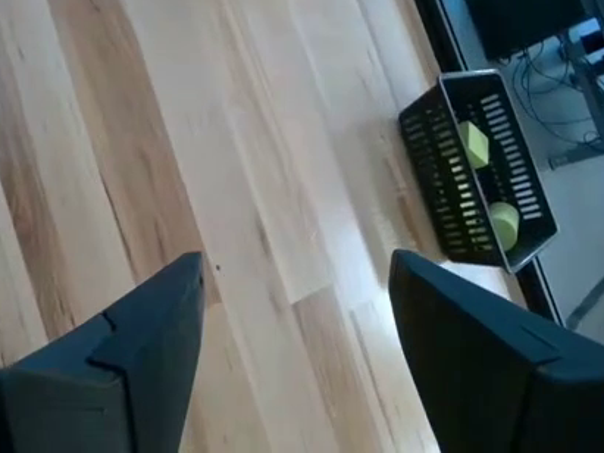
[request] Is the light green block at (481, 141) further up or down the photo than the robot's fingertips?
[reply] In the photo, the light green block at (481, 141) appears further up.
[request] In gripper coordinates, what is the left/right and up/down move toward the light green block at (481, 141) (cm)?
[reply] You'd move 18.3 cm to the right and 5.1 cm down.
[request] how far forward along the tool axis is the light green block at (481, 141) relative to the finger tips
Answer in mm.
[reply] 308 mm or so.
